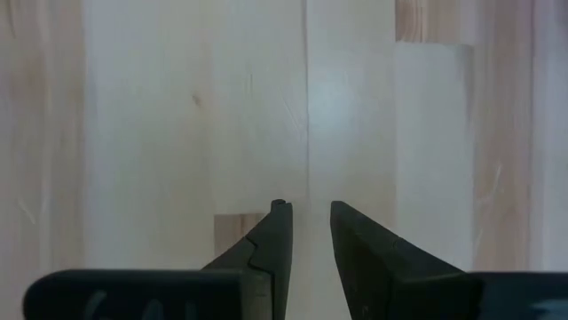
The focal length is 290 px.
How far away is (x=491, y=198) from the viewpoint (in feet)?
0.492

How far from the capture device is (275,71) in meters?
0.130

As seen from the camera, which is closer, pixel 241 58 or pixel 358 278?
pixel 358 278

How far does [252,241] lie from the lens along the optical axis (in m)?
0.071

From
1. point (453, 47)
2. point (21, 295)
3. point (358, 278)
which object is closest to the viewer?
point (358, 278)

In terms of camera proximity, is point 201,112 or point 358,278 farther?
point 201,112

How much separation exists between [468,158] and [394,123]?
0.147 ft

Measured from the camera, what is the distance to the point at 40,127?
0.378 ft

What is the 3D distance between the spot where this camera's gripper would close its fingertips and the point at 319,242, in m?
0.033

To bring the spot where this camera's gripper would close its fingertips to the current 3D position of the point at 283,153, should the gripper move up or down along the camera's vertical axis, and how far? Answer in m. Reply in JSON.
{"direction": "up", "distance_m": 0.022}

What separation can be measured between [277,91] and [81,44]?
8.2cm

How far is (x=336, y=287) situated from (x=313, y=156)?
0.209 feet

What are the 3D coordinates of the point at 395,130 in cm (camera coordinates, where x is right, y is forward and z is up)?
(5.3, 14.0, 1.5)

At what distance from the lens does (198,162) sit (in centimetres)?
12.6

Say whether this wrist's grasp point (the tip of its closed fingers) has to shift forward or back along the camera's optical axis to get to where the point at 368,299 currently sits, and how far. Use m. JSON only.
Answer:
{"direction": "back", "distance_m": 0.038}

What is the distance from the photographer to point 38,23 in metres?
0.114

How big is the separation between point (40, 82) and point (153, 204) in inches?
2.59

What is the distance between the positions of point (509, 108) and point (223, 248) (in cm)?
16.1

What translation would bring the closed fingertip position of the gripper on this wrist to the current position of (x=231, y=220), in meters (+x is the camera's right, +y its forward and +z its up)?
(-0.035, 0.020, -0.007)

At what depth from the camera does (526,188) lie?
0.153 meters

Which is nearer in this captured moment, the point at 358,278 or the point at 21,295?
the point at 358,278

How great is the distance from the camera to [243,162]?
129 mm

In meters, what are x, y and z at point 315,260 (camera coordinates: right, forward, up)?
(0.014, 0.136, -0.046)

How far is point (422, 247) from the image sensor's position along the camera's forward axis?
0.475 ft

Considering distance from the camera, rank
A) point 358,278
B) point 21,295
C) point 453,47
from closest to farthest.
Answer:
point 358,278, point 21,295, point 453,47

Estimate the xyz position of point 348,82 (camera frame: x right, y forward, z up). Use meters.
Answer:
(0.029, 0.135, 0.037)

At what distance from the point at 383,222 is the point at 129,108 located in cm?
12.7
